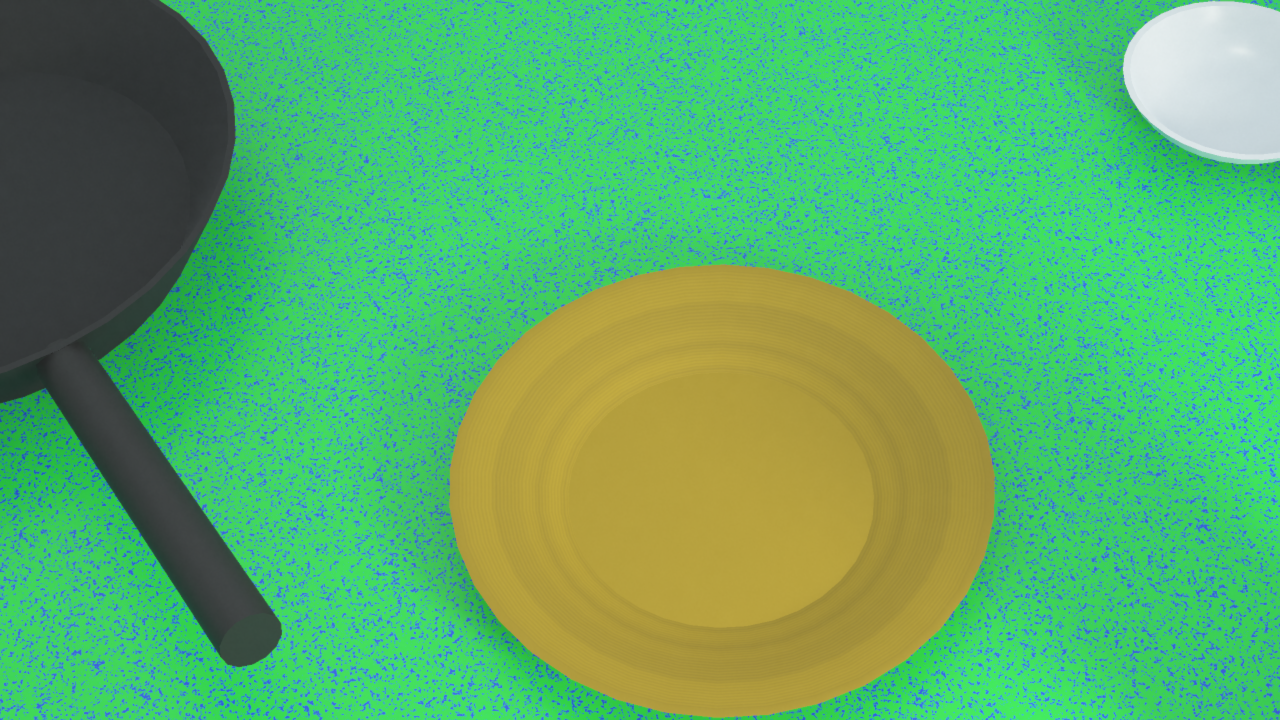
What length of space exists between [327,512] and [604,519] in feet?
0.35

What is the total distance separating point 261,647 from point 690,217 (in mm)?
283

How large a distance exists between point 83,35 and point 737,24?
0.29 metres

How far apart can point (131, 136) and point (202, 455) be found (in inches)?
6.95

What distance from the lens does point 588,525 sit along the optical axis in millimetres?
735

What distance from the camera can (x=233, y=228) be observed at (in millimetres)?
836

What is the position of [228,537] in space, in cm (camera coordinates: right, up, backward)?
(-15.4, -6.7, -74.1)

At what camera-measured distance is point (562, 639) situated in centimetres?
69.2

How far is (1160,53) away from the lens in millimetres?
868

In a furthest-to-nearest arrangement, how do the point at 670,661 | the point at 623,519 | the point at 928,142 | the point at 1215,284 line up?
1. the point at 928,142
2. the point at 1215,284
3. the point at 623,519
4. the point at 670,661

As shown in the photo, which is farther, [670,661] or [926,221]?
[926,221]

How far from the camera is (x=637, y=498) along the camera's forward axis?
2.433 ft

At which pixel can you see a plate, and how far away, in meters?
(722,491), 0.743 meters

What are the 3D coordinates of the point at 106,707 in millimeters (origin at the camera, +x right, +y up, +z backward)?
(-189, -123, -699)

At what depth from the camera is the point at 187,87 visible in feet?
2.79

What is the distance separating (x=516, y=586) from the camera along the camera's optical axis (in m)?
0.71

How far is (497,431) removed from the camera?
74.9 centimetres
